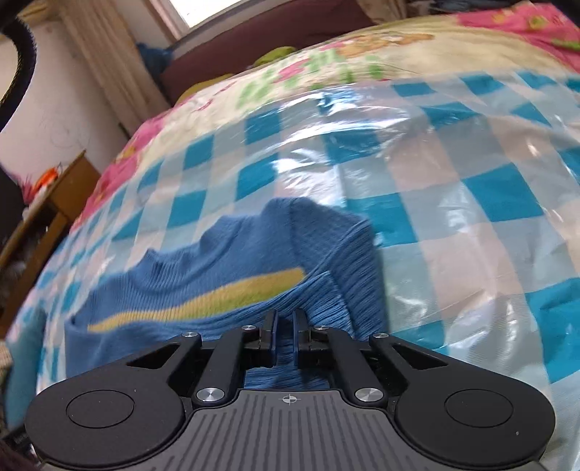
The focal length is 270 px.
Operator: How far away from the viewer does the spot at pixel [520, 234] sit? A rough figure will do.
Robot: About 129 mm
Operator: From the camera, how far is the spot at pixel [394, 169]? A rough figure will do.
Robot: About 212 mm
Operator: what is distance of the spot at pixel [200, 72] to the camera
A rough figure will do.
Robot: About 1673 mm
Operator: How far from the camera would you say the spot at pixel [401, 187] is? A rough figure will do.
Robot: About 198 mm
